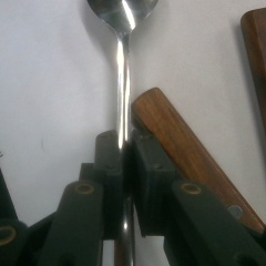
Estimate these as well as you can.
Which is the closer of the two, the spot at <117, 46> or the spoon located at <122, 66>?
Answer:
The spoon located at <122, 66>
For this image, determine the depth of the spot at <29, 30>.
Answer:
Roughly 120 millimeters
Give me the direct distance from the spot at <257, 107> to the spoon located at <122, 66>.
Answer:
Roughly 71 millimeters
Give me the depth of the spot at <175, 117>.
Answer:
Roughly 107 millimeters
